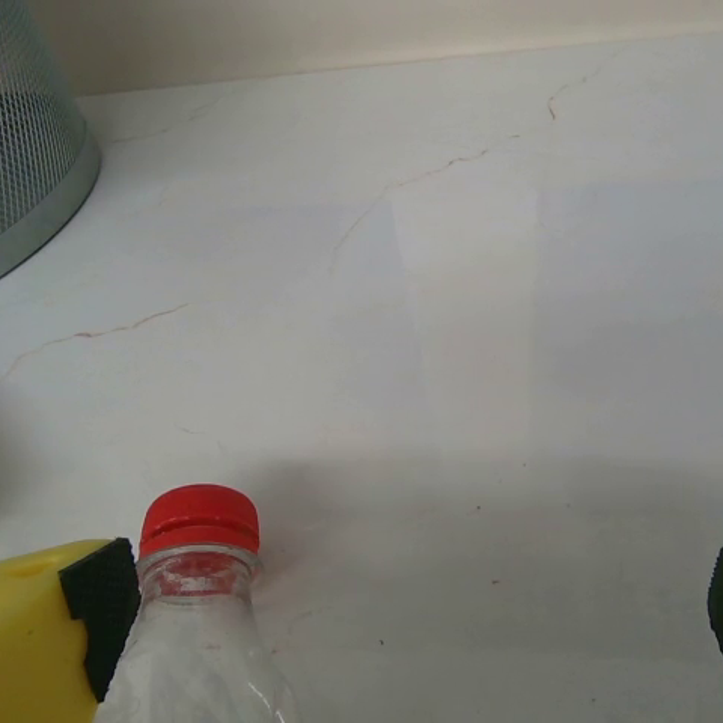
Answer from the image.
1. Figure out the distance from the fingertips to the red-labelled bottle. I need it in mm. Just the number.
70
